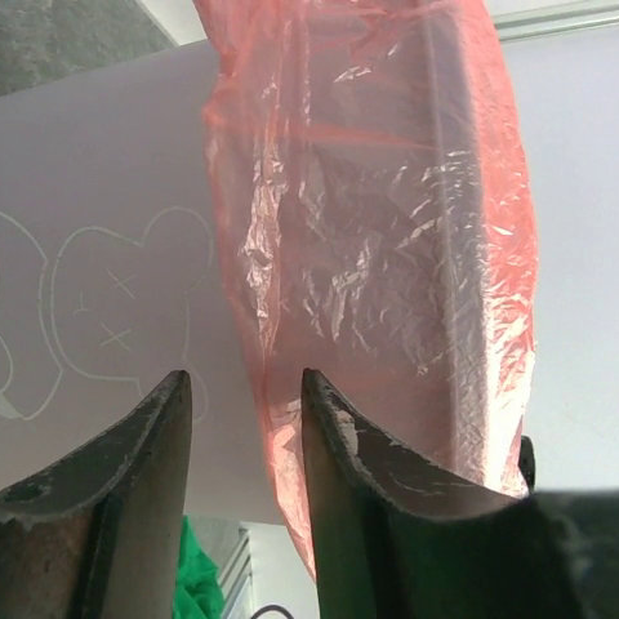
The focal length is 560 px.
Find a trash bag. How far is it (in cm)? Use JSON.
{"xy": [365, 148], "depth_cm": 14.3}
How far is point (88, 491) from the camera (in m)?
0.073
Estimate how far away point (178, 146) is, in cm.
16.9
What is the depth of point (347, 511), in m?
0.074
